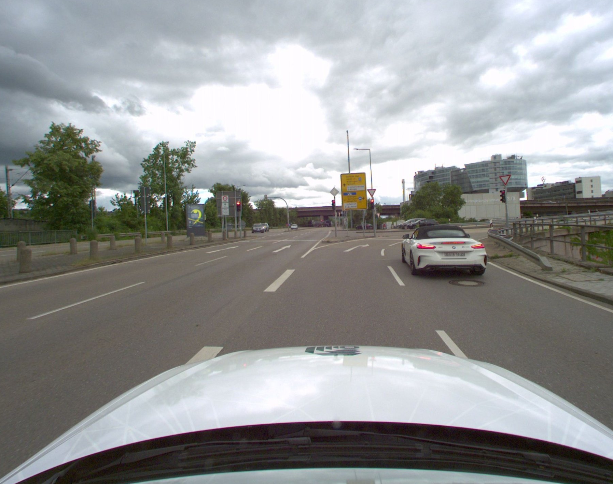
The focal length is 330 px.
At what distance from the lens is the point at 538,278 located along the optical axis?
25.3 ft

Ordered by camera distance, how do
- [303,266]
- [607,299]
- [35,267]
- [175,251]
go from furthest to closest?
[175,251] → [35,267] → [303,266] → [607,299]

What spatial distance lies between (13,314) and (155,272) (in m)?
4.26

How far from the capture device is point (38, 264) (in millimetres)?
12013

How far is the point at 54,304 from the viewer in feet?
21.8

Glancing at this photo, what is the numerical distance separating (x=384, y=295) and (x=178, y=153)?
4956 cm

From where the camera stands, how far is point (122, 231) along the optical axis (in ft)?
121

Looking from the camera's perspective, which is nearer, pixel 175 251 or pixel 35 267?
pixel 35 267

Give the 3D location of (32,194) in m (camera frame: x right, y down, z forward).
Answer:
(-22.37, -3.93, 28.62)

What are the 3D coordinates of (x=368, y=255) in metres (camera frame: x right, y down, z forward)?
(2.57, 0.55, 13.28)

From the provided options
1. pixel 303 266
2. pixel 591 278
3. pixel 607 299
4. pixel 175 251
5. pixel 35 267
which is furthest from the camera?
pixel 175 251

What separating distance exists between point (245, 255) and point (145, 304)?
27.5 feet

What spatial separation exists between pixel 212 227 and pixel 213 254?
52.5 m

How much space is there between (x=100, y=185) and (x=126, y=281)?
28431mm

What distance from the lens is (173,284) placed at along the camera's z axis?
8.28 m

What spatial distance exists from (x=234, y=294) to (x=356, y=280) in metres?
3.01

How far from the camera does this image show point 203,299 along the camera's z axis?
6.67 m

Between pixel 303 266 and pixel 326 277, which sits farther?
pixel 303 266

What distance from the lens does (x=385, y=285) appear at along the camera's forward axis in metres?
7.57

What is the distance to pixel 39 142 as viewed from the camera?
95.4ft

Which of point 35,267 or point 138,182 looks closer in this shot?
point 35,267

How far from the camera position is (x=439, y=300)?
610 centimetres

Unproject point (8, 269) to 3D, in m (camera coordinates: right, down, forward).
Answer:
(-9.40, 0.83, 11.25)
